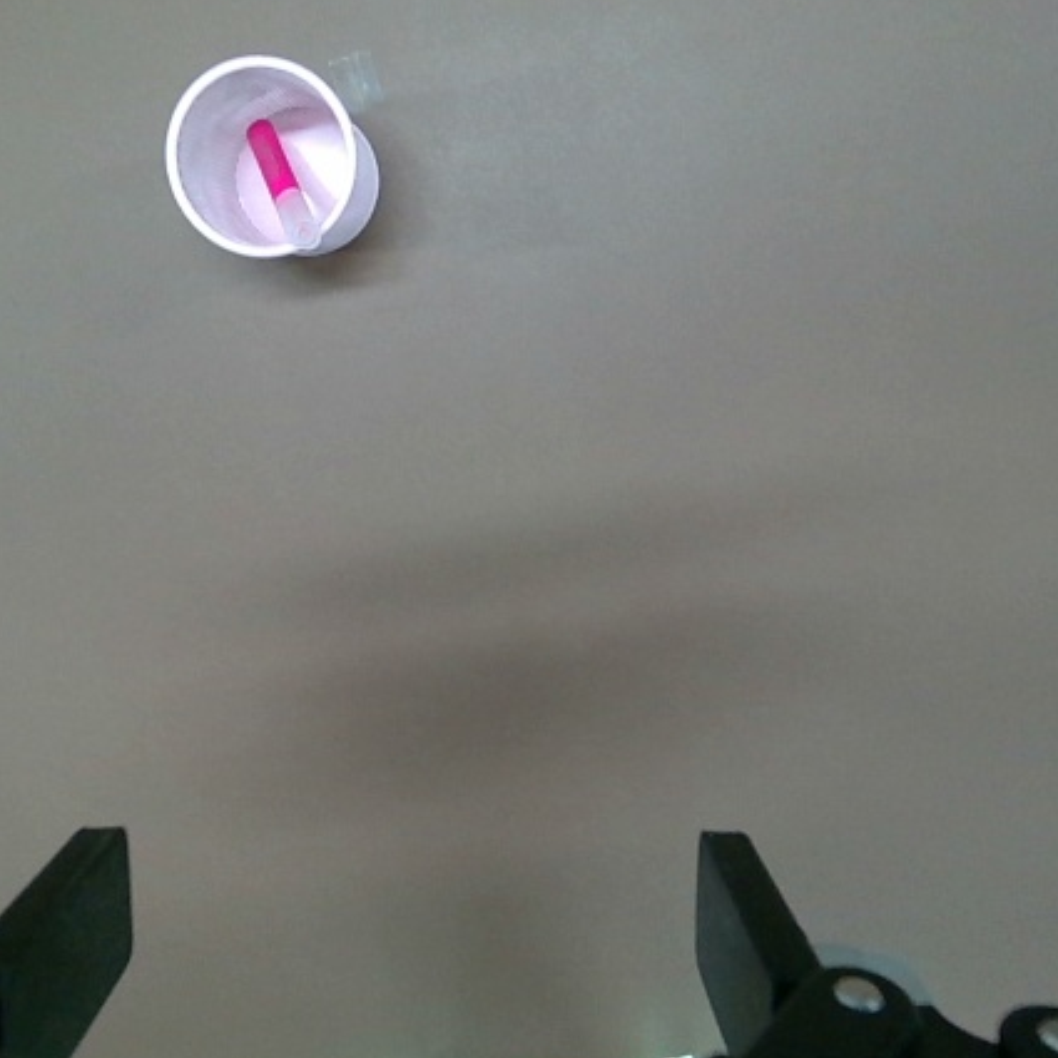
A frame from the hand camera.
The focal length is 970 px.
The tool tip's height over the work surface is 0.410 meters.
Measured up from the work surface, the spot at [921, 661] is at 0.000 meters.
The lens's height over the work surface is 0.558 meters.
